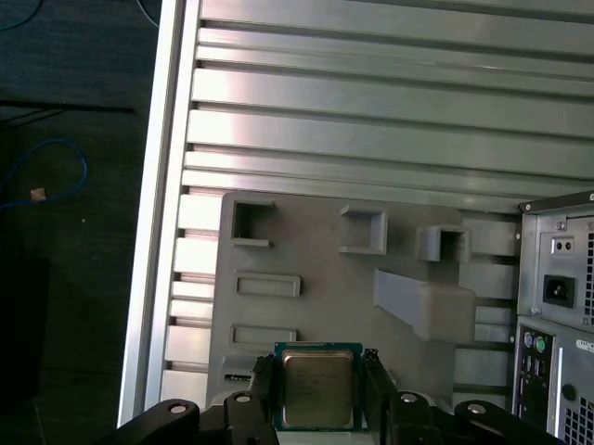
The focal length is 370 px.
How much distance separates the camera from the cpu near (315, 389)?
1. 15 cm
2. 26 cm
1
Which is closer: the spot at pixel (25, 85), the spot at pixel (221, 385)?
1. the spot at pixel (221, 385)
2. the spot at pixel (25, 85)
1
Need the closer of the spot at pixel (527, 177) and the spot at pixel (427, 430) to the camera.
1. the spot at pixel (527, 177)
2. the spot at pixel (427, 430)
2
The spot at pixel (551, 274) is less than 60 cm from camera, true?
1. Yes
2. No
1
